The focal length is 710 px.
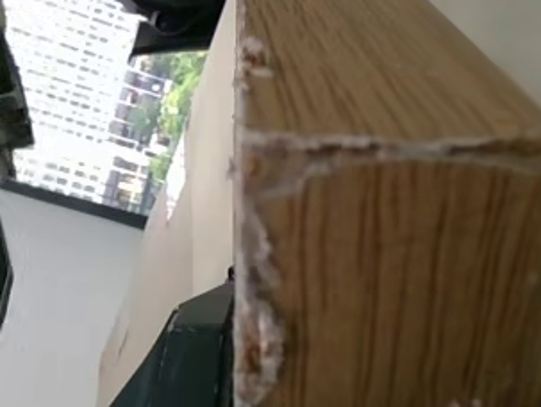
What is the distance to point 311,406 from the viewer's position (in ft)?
0.191

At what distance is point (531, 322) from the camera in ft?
0.188

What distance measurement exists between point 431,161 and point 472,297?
0.012 meters

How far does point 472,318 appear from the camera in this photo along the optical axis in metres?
0.057

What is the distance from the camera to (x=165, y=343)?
0.074 metres

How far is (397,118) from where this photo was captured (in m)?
0.061

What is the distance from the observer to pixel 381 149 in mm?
57

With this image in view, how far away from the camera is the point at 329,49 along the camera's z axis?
0.258 feet

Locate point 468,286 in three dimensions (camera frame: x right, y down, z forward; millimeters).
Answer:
(16, 7, 56)

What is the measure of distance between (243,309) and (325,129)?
0.016 m

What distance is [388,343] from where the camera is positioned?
0.187ft

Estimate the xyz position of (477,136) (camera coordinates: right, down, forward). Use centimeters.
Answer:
(1.7, -0.5, 5.8)

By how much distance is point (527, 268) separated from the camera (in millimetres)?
56

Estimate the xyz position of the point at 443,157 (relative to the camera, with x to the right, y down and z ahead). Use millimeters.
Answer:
(14, -4, 56)
